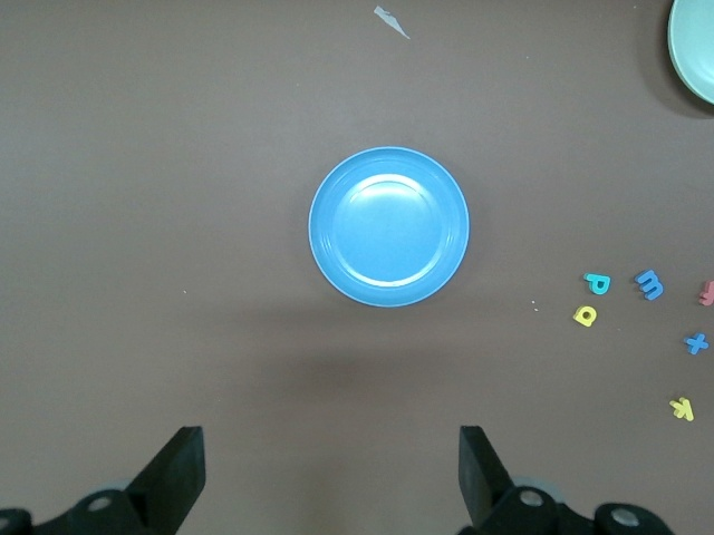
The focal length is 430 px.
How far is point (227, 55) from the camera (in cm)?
52.6
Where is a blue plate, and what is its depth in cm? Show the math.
Position in the image: (387, 225)
Endpoints: (309, 226), (469, 226)
Size in the image = 469 - 309 = 160 px
Actual size ~ 19.6 cm
Depth = focal length * actual size / size in the image = 430 * 19.6 / 160 = 52.7 cm
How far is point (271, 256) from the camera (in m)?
0.564
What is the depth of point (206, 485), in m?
0.612
